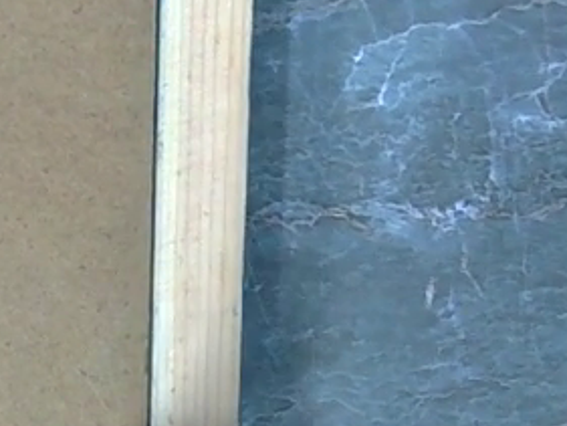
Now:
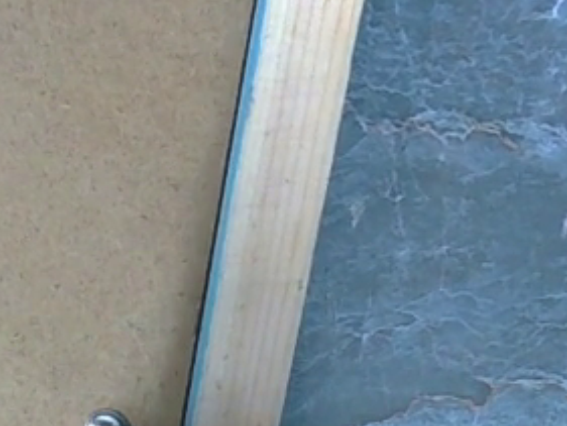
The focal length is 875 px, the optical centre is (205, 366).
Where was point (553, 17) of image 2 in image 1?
[380, 104]
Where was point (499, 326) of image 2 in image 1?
[379, 401]
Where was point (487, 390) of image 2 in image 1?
out of view
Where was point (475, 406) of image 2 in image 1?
out of view
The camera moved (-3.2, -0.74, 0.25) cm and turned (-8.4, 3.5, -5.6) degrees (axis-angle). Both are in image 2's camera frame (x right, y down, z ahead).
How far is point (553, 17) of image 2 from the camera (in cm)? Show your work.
In image 1: (380, 104)
Lens distortion: small
Without the rotation = (380, 104) rotated by (8.4, -3.5, 5.6) degrees = (365, -22)
Disparity in x = 365 − 553 = -188 px
Pixels from centre = 365 − 205 = 160 px
Depth = (focal length × move right − pixels from centre × move ahead) / disparity = (875 × (-3.2) − 160 × 0.25) / (-188) = (-2800 − 40) / (-188) = -2840 / (-188) = 15.1 cm
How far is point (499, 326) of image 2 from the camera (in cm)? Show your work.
In image 1: (379, 401)
Lens distortion: small
Without the rotation = (379, 401) rotated by (8.4, -3.5, 5.6) degrees = (327, 287)
Disparity in x = 327 − 499 = -172 px
Pixels from centre = 327 − 205 = 122 px
Depth = (focal length × move right − pixels from centre × move ahead) / disparity = (875 × (-3.2) − 122 × 0.25) / (-172) = (-2800 − 30.5) / (-172) = -2830.5 / (-172) = 16.5 cm
